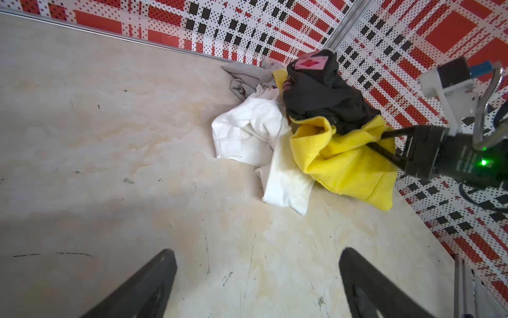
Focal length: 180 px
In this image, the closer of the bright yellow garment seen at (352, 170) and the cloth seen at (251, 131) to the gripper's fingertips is the cloth.
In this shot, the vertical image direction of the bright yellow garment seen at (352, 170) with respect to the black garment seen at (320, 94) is down.
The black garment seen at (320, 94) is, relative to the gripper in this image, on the right.
